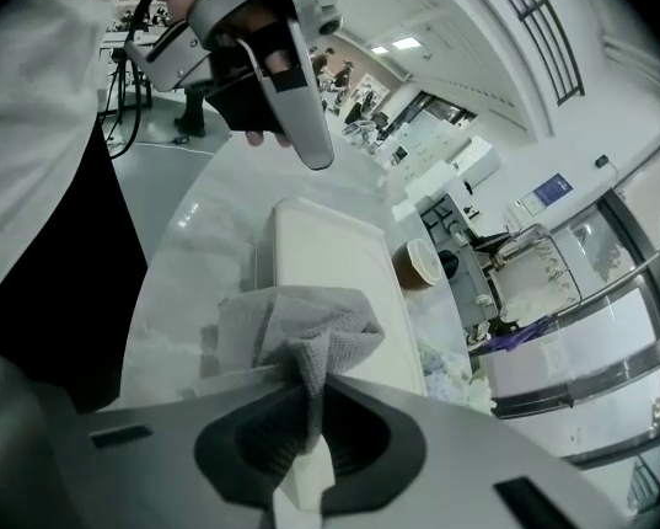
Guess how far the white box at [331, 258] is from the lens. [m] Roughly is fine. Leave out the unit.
0.18
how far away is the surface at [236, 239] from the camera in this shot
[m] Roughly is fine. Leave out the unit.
0.21
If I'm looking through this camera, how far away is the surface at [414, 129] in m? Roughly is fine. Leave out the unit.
3.83
